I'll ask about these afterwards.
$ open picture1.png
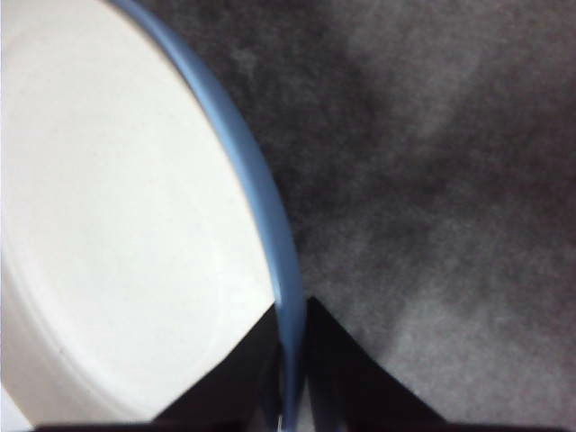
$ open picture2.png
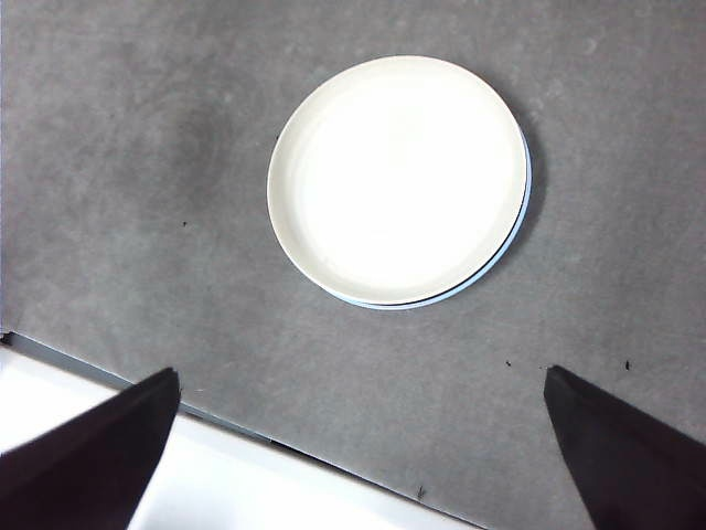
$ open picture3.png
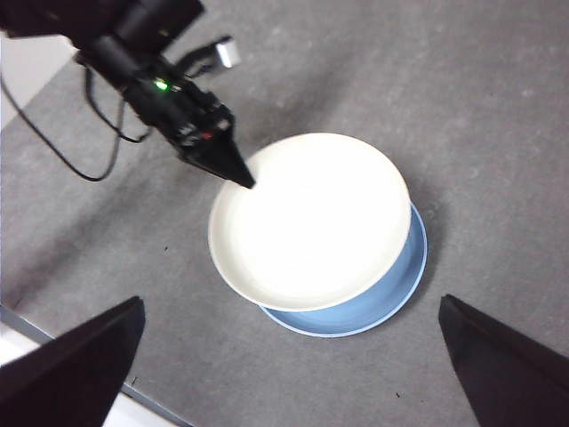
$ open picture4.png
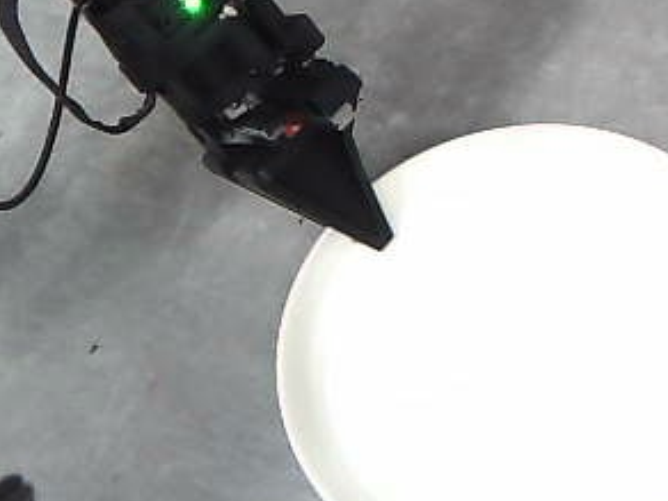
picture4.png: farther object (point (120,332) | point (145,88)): Point (120,332).
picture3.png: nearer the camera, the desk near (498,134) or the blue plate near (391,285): The blue plate.
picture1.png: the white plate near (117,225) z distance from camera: 6.1 in.
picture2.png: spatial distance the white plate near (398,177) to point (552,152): 4.7 in.
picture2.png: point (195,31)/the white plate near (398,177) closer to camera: The white plate near (398,177).
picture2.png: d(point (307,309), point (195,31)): 13.4 in.
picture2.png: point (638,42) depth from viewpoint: 14.9 in.
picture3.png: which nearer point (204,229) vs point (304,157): Point (304,157).
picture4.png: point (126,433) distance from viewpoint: 19.4 in.
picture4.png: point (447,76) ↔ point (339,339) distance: 6.5 in.
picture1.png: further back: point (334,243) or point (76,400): Point (76,400).
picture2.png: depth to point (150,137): 20.4 in.
